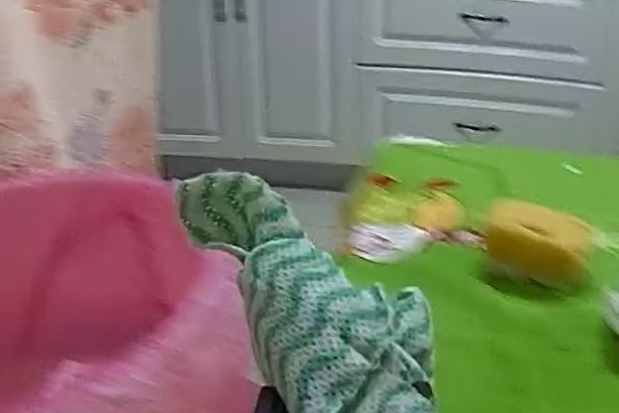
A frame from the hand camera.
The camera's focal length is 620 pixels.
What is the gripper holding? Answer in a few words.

A green-and-white patterned cloth

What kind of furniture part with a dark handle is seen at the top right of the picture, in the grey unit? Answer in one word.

Drawer

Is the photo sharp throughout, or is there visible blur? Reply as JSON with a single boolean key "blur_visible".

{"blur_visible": true}

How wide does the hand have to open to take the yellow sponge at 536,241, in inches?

2.7 inches

